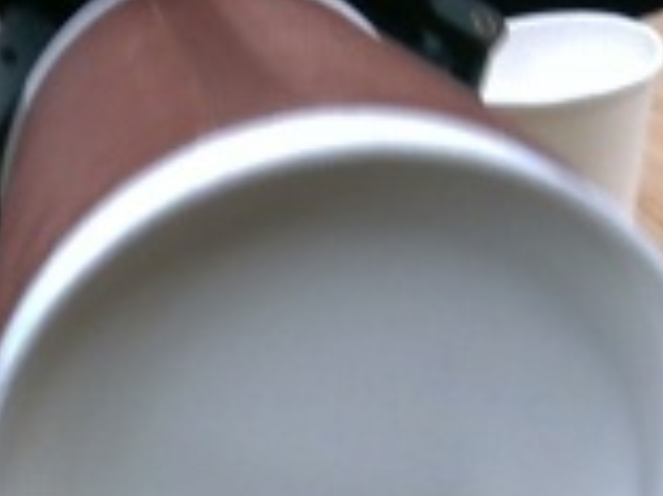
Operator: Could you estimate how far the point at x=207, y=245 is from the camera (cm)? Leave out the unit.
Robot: 6.6
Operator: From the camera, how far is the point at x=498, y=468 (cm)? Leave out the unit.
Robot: 7.6
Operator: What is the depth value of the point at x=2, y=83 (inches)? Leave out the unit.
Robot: 6.2
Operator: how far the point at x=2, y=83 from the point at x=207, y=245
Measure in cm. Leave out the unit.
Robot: 10.7
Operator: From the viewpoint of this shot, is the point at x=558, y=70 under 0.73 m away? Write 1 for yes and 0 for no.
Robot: 1
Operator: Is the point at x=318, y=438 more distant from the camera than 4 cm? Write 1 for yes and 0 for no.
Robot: 1
